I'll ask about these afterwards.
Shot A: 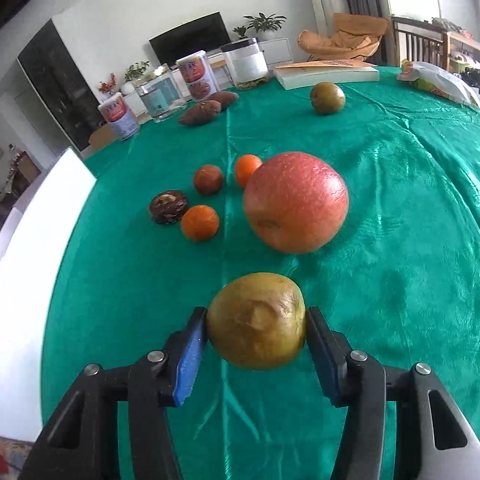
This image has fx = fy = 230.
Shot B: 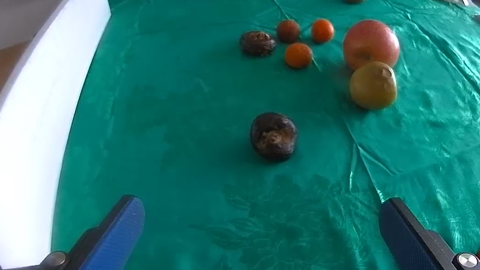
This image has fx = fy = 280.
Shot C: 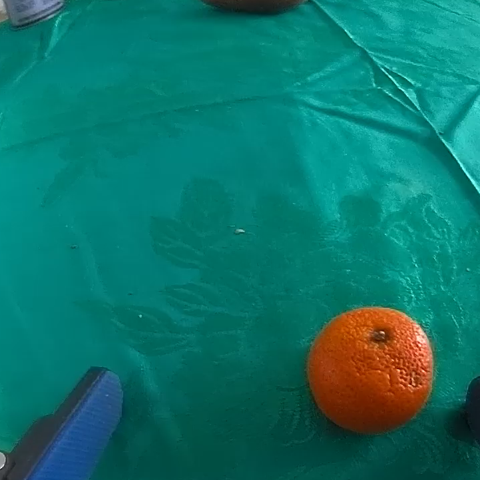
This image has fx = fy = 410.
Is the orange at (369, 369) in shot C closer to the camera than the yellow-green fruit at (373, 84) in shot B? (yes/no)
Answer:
yes
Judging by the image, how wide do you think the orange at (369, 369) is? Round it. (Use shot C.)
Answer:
about 3 cm
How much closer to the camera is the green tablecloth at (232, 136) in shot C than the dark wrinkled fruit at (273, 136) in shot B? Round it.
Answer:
5 cm
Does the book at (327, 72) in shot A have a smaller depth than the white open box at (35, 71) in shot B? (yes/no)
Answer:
no
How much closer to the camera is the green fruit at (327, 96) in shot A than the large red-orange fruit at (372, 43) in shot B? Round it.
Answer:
6 cm
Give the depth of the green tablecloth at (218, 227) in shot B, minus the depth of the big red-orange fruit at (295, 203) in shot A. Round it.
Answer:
8 cm
